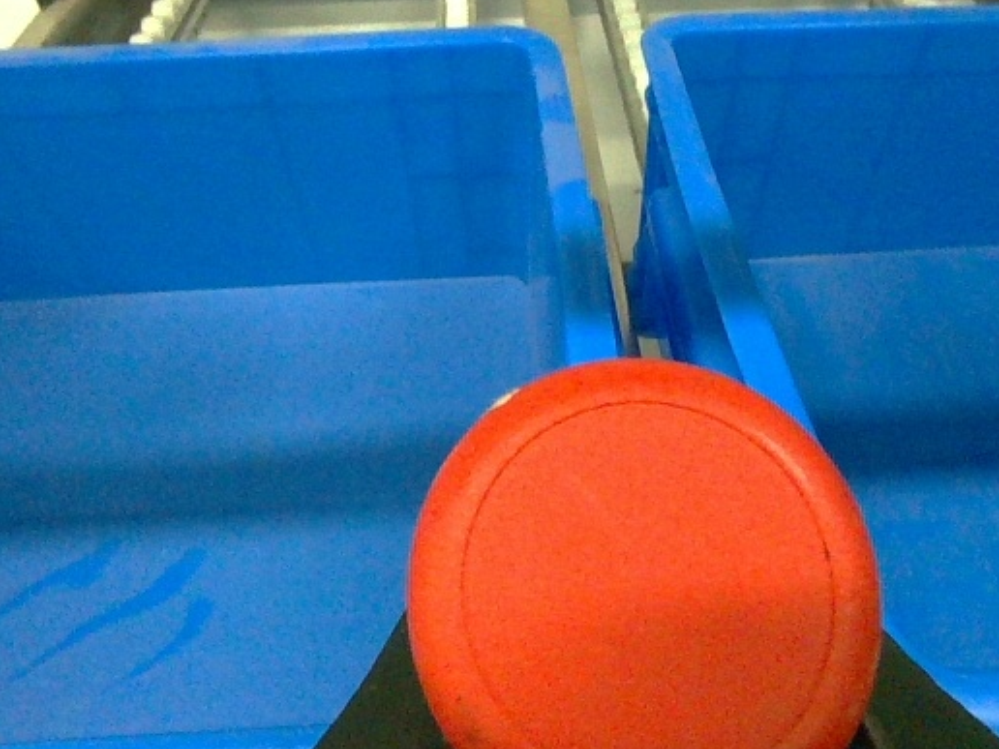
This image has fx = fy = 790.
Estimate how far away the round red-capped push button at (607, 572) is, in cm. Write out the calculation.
Real size ≈ 3.8 cm
Edge pixels: (409, 572), (877, 572)
Size in pixels = 877 - 409 = 468 px
Depth = focal length * real size / size in pixels = 790 * 3.8 / 468 = 6.4 cm
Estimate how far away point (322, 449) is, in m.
0.41
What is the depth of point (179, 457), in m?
0.41
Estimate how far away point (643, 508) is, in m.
0.06
